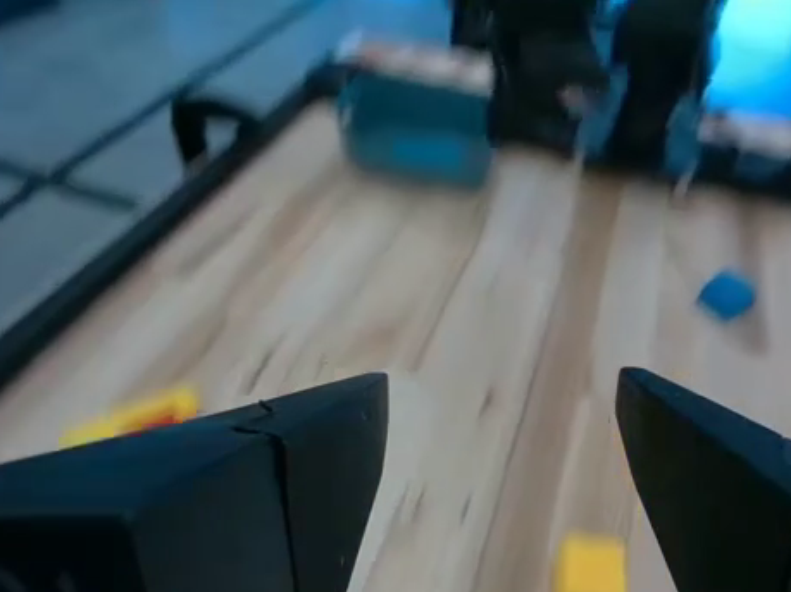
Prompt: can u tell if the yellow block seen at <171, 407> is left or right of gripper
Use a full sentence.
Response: Compared with the jaws, the yellow block seen at <171, 407> is off to the left.

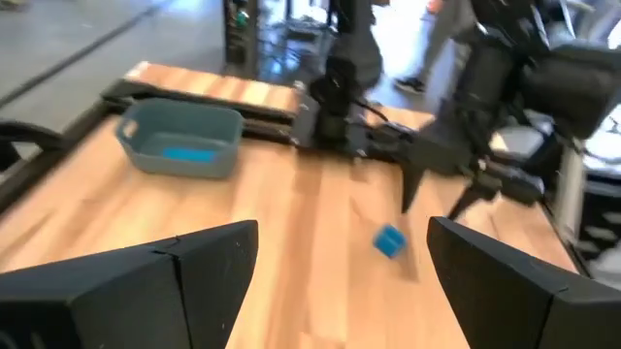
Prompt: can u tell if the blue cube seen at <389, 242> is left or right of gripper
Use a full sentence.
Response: Compared with the jaws, the blue cube seen at <389, 242> is off to the right.

